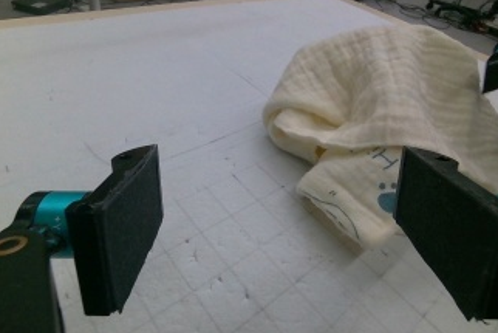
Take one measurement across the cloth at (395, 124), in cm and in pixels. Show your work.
True span ≈ 12.1 cm
Edge pixels: (306, 159), (479, 93)
Apparent span = √((479 − 306)² + (159 − 93)²) = 185 px
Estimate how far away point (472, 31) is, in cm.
285.8
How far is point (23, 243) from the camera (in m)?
0.063
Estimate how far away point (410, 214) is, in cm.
9.6
